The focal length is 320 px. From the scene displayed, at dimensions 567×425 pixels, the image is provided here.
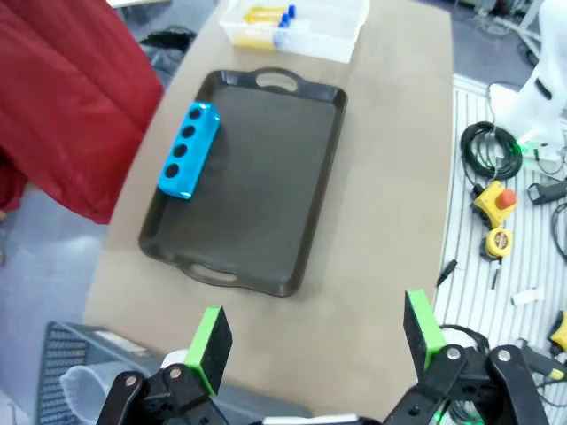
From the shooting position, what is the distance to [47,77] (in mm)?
386

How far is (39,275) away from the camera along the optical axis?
1.521 metres

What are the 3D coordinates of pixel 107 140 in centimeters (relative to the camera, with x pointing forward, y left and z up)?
(56.1, 35.5, 15.4)

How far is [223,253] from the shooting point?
52.5 centimetres

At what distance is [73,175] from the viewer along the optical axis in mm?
531

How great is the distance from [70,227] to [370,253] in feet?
5.783

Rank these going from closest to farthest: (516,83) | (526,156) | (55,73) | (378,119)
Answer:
1. (55,73)
2. (378,119)
3. (526,156)
4. (516,83)

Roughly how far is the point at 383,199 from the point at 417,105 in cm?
21.7

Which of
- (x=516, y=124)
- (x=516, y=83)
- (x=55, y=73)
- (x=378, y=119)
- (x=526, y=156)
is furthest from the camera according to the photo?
(x=516, y=83)

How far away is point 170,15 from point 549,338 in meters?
2.713

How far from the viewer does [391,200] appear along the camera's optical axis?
530mm

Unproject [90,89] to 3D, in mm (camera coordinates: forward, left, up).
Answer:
(480, 357, 234)

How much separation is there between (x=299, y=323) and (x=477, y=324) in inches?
15.93

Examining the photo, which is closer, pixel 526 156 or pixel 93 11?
pixel 93 11

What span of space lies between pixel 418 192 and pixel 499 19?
219.5 centimetres

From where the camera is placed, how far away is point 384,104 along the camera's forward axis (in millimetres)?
580

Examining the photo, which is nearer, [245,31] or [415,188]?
[415,188]

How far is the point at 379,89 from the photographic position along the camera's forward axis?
1.934 ft

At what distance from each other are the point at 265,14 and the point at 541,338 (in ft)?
3.282

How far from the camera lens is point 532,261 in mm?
602

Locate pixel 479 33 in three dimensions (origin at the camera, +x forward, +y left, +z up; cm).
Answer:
(164.1, -131.0, 125.0)

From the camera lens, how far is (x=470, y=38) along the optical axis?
162.7cm

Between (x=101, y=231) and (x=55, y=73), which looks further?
(x=101, y=231)
